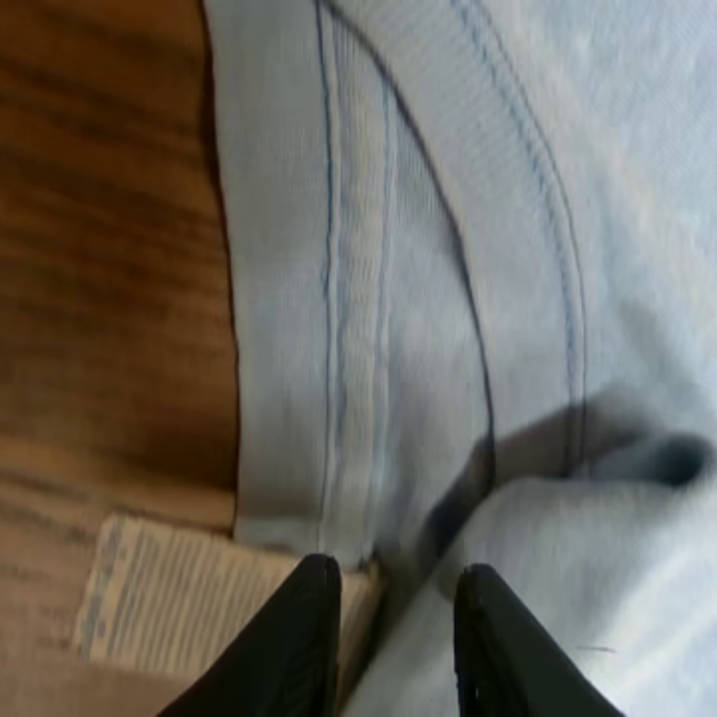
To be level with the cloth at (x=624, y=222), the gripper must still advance 4.0 cm.
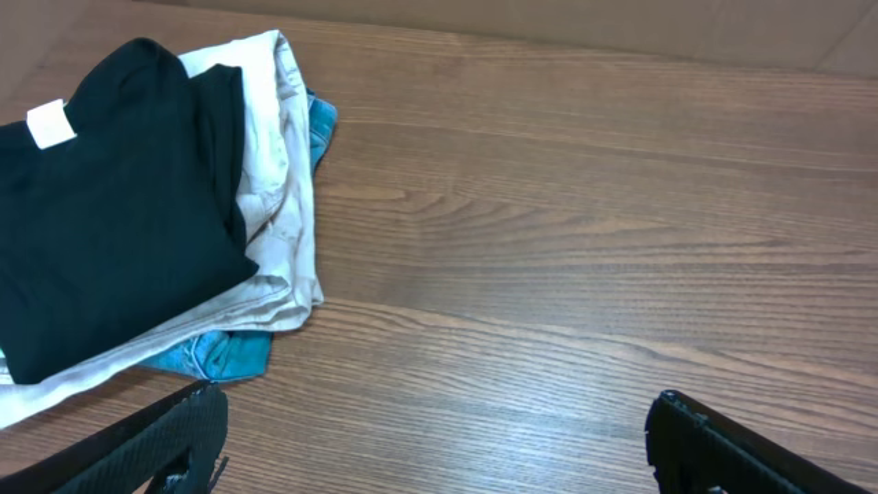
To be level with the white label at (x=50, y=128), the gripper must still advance 26.7 cm.
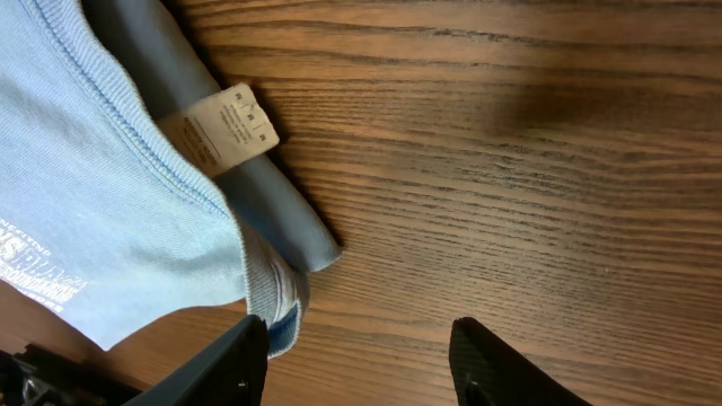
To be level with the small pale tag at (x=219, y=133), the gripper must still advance 6.3 cm.
